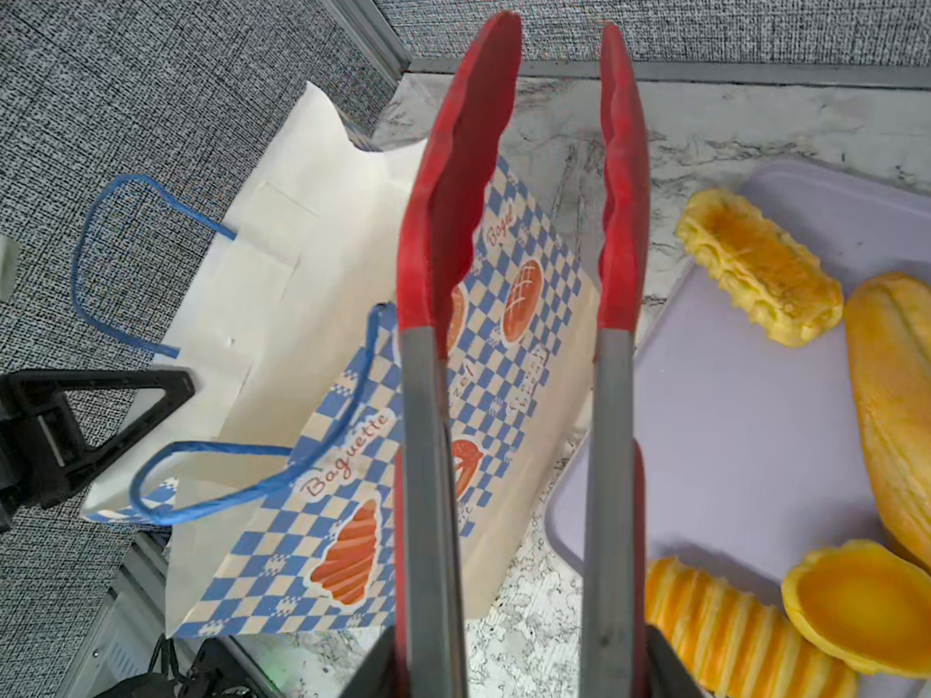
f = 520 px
1. Quick check: is the end effector to the right of the crusty pastry at pixel (917, 376)? (Y/N)
N
2. Work out the camera-relative left/right, up/down and forward/back move that takes the crusty pastry at pixel (917, 376) to the spot where the yellow pastry at pixel (777, 285) is. (Unit: centimetres) Use signs: + is right and up and forward.
(-5.7, 6.3, 6.8)
